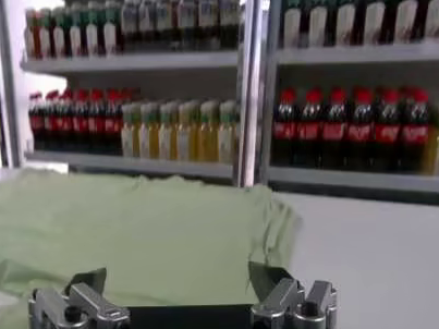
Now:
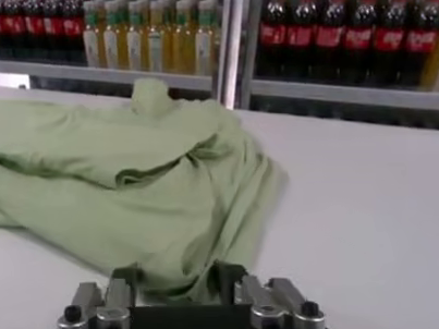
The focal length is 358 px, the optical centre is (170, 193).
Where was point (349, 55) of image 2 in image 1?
[353, 146]
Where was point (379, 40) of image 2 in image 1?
[378, 134]
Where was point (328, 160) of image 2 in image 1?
[333, 231]
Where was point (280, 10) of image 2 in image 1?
[289, 110]
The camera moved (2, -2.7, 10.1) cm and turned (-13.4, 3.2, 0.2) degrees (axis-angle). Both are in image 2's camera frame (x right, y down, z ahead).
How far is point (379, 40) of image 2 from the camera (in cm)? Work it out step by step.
Same point in image 1: (378, 134)
Lens distortion: small
With the camera's turn undone = (378, 134) rotated by (13.4, -3.2, -0.2) degrees = (365, 45)
Parallax in x = 365 - 379 = -14 px
Pixels from centre = 365 - 170 = 195 px
Depth = (focal length * move right - pixels from centre * move ahead) / parallax = (358 * 2 - 195 * 10.1) / (-14) = (716 - 1969.5) / (-14) = -1253.5 / (-14) = 89.5 cm
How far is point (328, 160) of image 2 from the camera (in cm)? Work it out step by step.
Same point in image 1: (333, 231)
Lens distortion: small
With the camera's turn undone = (333, 231) rotated by (13.4, -3.2, -0.2) degrees = (310, 146)
Parallax in x = 310 - 328 = -18 px
Pixels from centre = 310 - 170 = 140 px
Depth = (focal length * move right - pixels from centre * move ahead) / parallax = (358 * 2 - 140 * 10.1) / (-18) = (716 - 1414) / (-18) = -698 / (-18) = 38.8 cm
